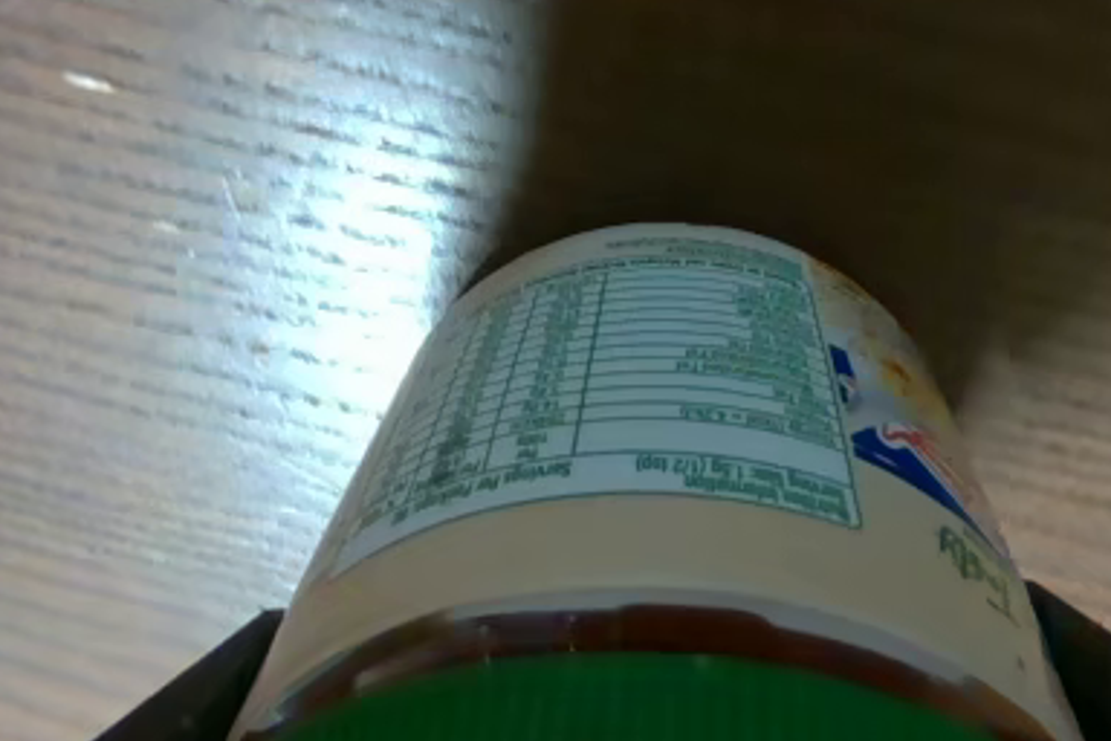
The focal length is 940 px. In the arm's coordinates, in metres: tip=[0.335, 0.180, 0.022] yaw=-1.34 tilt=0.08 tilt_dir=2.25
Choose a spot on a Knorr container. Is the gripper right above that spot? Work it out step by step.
Knorr container: pixel (655, 641)
Where the gripper would land: (648, 487)
Gap right in the picture ≈ 0.004 m
Gap up in the picture ≈ 0.030 m, after correcting for the viewing angle (in raw pixels, the point is below the landing spot)
Picture right, in the arm's axes = (cos(yaw), sin(yaw)) = (cos(-1.34), sin(-1.34)) = (0.229, -0.973)
Picture up, in the arm's axes = (-sin(yaw), cos(yaw)) = (0.973, 0.229)
Move = gap right × picture right + gap up × picture up = 0.004 × (0.229, -0.973) + 0.030 × (0.973, 0.229) = (0.030, 0.003) m
Target = tip + move = (0.335, 0.180) + (0.030, 0.003) = (0.365, 0.183) m
Distance to move = √(0.030² + 0.003²) = 0.030 m
Lined up (within 0.02 m)? 0.030 ≥ 0.02, so no
